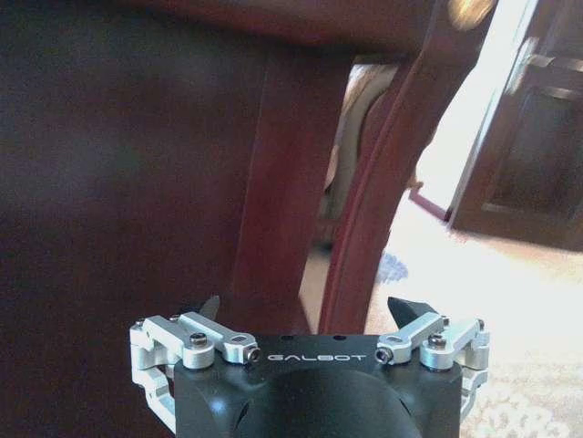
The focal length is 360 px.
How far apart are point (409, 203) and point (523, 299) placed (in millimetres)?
1136

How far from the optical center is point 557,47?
1.675m

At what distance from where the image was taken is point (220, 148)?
30.61 inches

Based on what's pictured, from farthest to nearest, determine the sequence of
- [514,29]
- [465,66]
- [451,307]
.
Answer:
[514,29] > [451,307] > [465,66]

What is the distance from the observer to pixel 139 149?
0.746 metres

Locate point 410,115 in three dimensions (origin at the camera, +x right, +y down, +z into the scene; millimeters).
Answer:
(146, -126, 423)

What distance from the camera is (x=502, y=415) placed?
0.803 metres

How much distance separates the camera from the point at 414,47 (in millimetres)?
370

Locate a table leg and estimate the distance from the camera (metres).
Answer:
(364, 220), 0.494 metres

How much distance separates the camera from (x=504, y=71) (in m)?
1.761

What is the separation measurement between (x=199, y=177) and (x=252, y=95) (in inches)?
8.32

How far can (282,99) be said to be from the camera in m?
0.760

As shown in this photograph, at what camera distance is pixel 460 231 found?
6.646 ft

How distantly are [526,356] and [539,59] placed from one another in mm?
1434

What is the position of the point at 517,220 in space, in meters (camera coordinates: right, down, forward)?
(1.295, -0.005, 1.993)

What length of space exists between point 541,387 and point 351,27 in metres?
1.032

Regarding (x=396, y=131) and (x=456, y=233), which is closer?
(x=396, y=131)

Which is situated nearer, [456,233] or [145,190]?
[145,190]
